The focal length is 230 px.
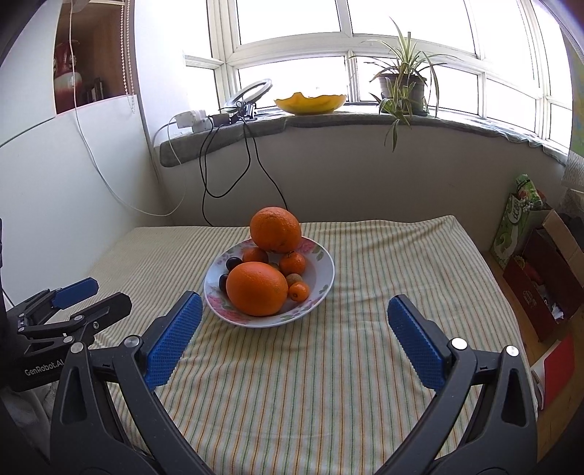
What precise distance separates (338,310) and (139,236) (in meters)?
0.513

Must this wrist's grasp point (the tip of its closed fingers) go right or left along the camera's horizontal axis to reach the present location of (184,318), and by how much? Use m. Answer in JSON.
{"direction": "left", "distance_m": 0.051}

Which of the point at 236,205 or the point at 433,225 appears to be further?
the point at 236,205

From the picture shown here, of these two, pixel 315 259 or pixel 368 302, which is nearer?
pixel 368 302

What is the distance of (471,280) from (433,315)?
0.091 m

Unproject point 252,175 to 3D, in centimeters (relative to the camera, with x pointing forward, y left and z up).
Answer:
(59.8, 11.3, 15.2)

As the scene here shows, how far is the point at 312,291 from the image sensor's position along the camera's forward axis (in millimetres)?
274

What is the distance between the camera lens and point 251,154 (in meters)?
0.564

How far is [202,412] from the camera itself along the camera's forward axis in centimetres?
15.9

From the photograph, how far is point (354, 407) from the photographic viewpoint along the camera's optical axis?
156mm

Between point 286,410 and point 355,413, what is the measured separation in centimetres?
6.5

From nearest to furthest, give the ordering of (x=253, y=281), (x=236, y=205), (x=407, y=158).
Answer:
1. (x=253, y=281)
2. (x=407, y=158)
3. (x=236, y=205)

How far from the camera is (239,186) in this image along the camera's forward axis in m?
0.621

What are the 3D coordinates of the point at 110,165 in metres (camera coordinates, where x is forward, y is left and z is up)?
(0.447, 0.505, 0.178)

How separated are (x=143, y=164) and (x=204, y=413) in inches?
27.49

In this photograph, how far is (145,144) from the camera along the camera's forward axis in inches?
22.72

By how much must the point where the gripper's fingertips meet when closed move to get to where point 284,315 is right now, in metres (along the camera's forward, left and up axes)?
(0.115, 0.011, -0.060)

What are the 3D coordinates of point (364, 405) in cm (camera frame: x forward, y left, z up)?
(15.6, -6.7, -16.5)

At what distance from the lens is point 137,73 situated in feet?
1.486

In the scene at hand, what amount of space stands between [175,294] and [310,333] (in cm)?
22.2

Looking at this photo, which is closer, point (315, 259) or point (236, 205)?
point (315, 259)

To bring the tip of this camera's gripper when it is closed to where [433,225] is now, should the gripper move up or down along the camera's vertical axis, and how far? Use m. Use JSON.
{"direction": "up", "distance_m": 0.046}

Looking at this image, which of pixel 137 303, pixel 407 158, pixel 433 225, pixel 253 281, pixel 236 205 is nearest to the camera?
pixel 253 281

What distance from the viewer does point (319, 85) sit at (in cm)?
109.3

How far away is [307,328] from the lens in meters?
0.247

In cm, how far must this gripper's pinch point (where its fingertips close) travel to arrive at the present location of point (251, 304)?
12.5

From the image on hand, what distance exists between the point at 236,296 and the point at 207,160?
0.477 meters
